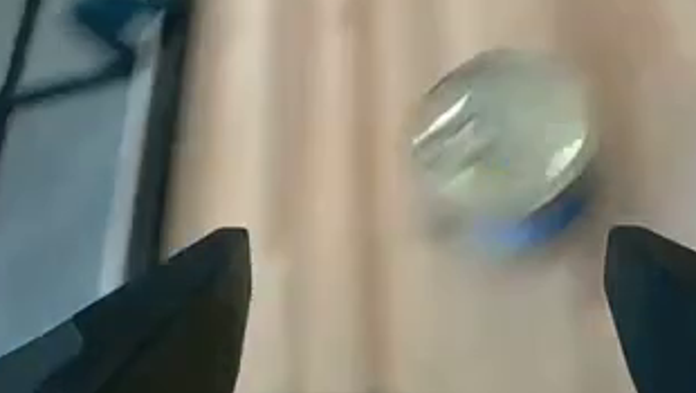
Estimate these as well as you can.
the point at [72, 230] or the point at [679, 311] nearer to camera the point at [679, 311]
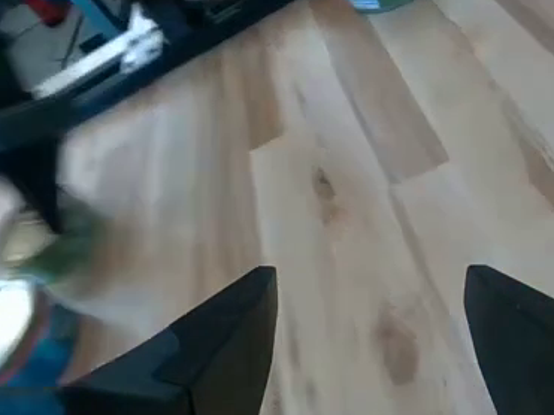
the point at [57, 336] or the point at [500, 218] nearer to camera the point at [500, 218]
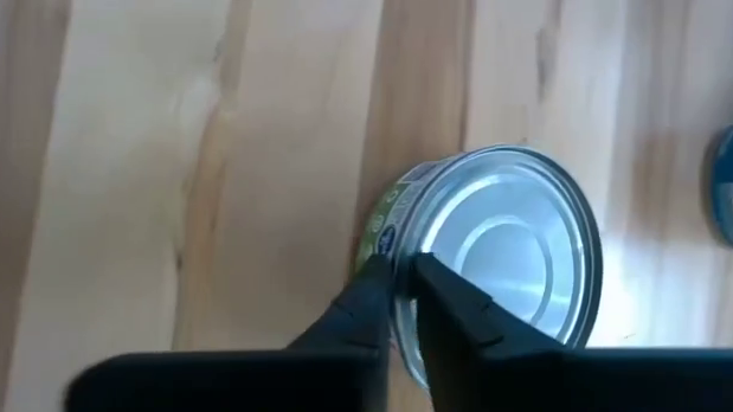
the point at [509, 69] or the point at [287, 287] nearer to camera the point at [287, 287]
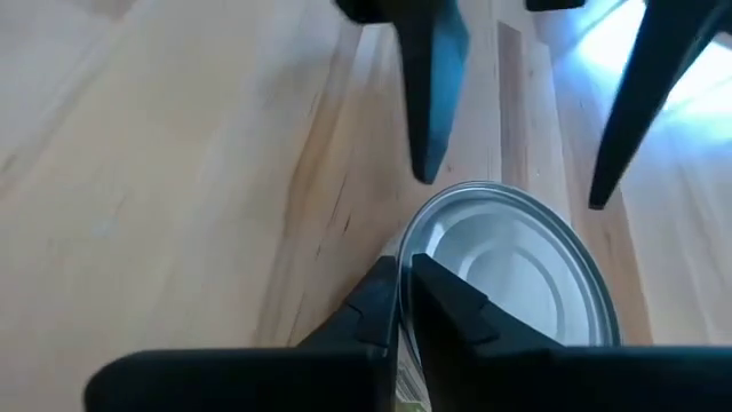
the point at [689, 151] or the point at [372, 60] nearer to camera the point at [372, 60]
